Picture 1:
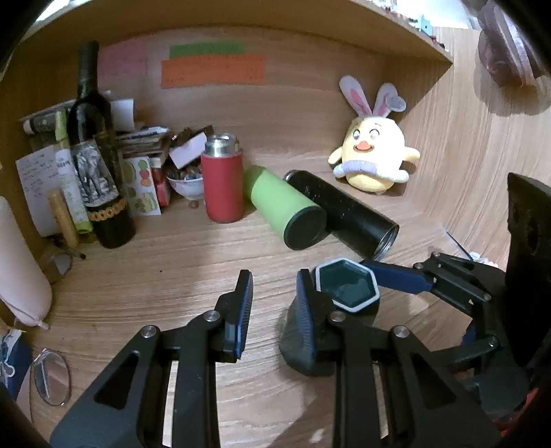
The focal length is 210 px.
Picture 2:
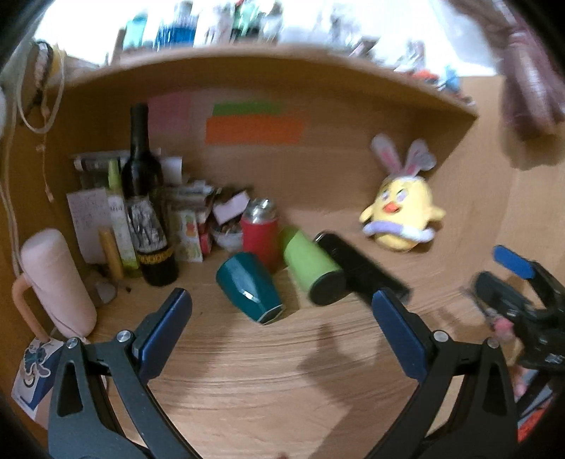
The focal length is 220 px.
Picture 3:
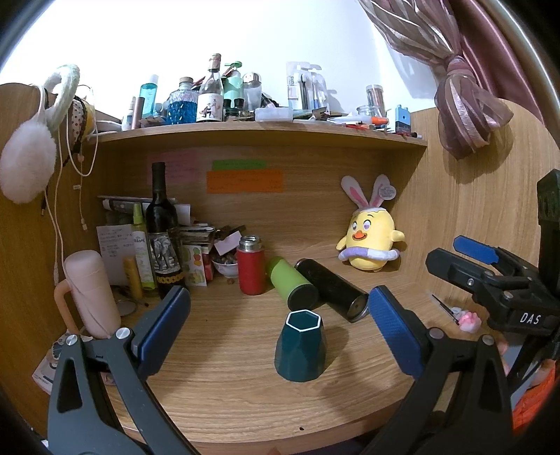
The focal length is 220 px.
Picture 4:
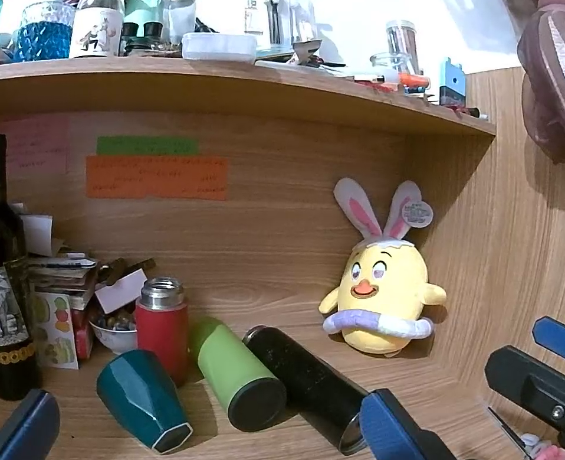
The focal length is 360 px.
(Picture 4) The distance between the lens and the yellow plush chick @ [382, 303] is 50 centimetres.
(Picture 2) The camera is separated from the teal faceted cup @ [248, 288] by 27 centimetres.
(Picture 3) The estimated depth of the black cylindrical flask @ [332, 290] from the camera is 40 centimetres.
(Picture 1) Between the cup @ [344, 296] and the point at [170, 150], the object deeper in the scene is the point at [170, 150].
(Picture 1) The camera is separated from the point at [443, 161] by 33 centimetres.
